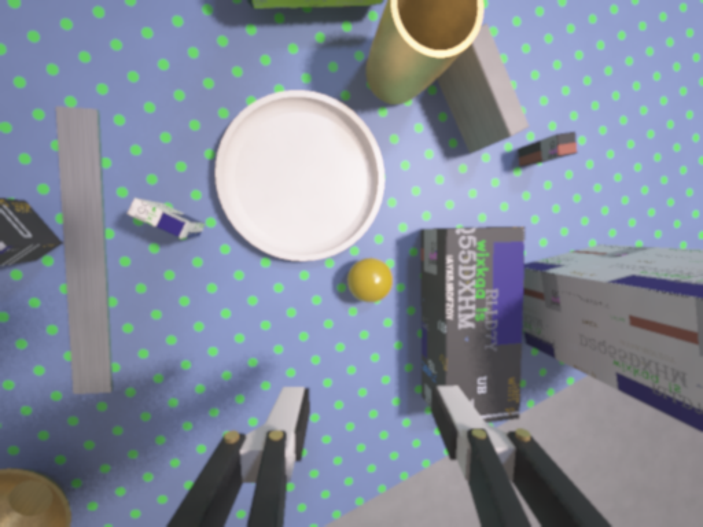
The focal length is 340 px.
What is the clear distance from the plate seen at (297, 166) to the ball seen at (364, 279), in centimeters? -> 1.5
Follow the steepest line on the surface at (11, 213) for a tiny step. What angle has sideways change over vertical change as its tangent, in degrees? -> 0
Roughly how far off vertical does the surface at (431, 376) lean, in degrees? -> 0
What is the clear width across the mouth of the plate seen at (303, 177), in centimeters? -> 13.0
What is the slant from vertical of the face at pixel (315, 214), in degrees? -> 90
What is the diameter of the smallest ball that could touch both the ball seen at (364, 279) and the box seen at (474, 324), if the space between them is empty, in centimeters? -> 3.4
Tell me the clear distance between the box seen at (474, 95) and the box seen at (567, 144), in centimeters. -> 3.3
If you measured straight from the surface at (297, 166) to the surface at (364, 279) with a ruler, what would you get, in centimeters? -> 11.4
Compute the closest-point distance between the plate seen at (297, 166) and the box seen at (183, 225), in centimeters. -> 2.2
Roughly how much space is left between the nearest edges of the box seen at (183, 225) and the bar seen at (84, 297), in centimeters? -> 3.9
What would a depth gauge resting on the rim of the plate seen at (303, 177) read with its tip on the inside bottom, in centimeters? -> 1.3
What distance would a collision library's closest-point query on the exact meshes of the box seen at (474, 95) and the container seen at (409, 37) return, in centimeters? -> 0.6
